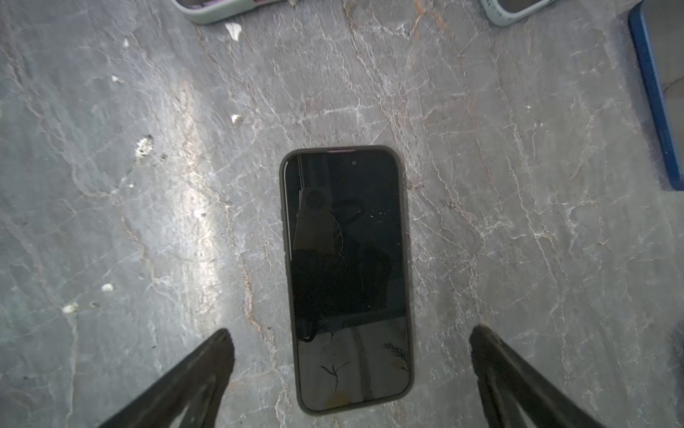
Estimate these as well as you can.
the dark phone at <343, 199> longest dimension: 16 cm
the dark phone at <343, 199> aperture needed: 8 cm
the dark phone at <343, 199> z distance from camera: 15 cm
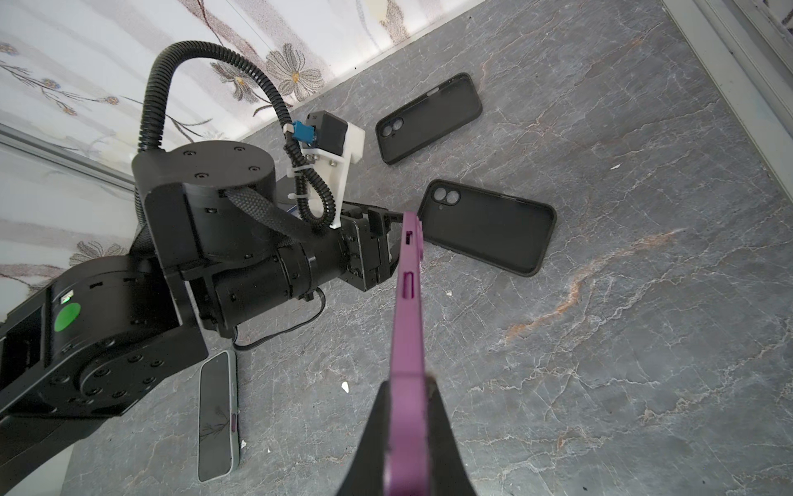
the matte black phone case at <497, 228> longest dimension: 15 cm
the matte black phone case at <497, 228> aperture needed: 7 cm
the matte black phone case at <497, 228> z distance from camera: 31 cm
